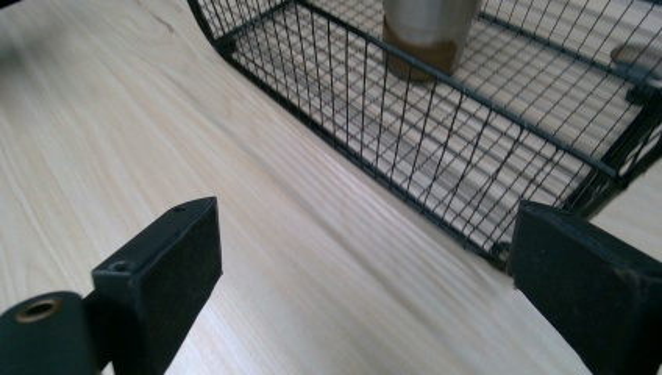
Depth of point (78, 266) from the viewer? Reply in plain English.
The depth is 22.0 centimetres.
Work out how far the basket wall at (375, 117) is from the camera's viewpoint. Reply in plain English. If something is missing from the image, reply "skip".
Its depth is about 26.5 centimetres.
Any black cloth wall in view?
no
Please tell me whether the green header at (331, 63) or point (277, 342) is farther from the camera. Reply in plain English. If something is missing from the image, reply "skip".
skip
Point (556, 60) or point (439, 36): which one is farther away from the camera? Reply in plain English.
Point (556, 60) is farther.
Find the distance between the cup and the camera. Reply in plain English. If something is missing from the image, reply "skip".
The camera is 23.7 centimetres from the cup.
